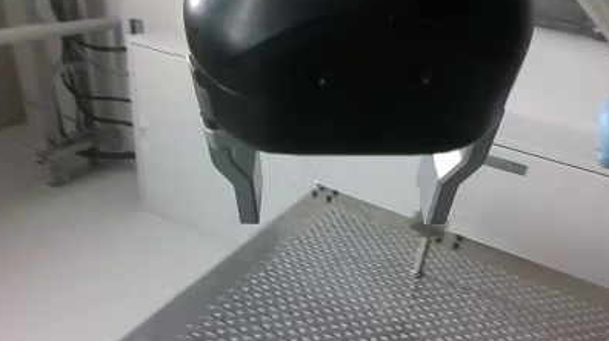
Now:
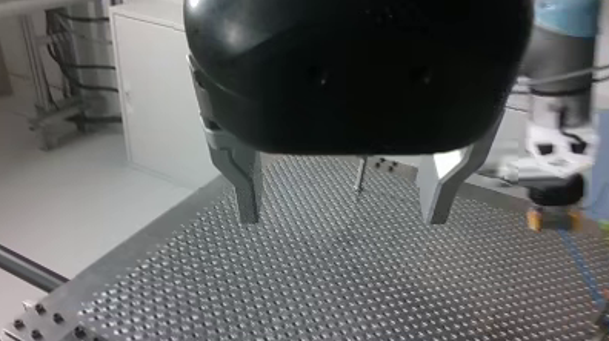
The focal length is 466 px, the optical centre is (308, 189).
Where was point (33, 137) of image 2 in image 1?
[41, 171]
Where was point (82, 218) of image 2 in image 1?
[83, 265]
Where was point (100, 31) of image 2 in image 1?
[118, 61]
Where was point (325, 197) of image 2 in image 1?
[375, 284]
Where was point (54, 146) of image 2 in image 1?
[64, 182]
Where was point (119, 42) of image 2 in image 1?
[135, 73]
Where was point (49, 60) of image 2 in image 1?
[63, 90]
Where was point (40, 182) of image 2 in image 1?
[43, 220]
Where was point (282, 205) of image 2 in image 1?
[319, 295]
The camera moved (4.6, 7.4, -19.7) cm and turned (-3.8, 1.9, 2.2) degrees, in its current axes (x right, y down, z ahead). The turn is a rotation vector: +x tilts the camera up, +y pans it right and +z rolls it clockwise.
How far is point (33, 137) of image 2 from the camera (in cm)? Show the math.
Match in image 1: (41, 171)
Lens distortion: small
With the camera's turn undone = (41, 171) rotated by (3.8, -1.9, -2.2) degrees = (18, 150)
Shift in x = 18 - 33 = -15 px
Pixels from centre = 18 - 308 = -290 px
Depth = (focal length * move right - pixels from centre * move ahead) / shift = (466 * 4.6 - (-290) * (-19.7)) / (-15) = (2143.6 - 5713) / (-15) = -3569.4 / (-15) = 238.0 cm
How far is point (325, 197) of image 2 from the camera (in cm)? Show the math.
Match in image 1: (375, 284)
Lens distortion: small
With the camera's turn undone = (375, 284) rotated by (3.8, -1.9, -2.2) degrees = (362, 250)
Shift in y = 250 - 197 = 53 px
Pixels from centre = 250 - 189 = 61 px
Depth = (focal length * move down - pixels from centre * move ahead) / shift = (466 * 7.4 - 61 * (-19.7)) / 53 = (3448.4 - (-1201.7)) / 53 = 4650.1 / 53 = 87.7 cm
